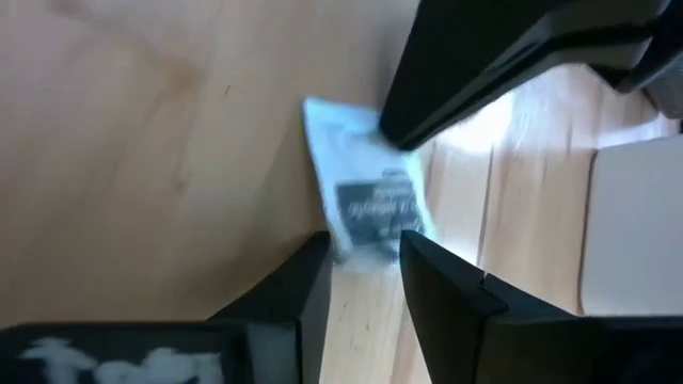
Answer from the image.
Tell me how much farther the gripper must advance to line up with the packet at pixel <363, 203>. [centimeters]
Roughly 0.9 centimeters ahead of the tips.
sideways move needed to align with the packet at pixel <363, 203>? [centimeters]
Around 0.3 centimeters to the left.
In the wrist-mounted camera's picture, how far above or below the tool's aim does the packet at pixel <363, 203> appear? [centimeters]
Roughly 1.2 centimeters up.
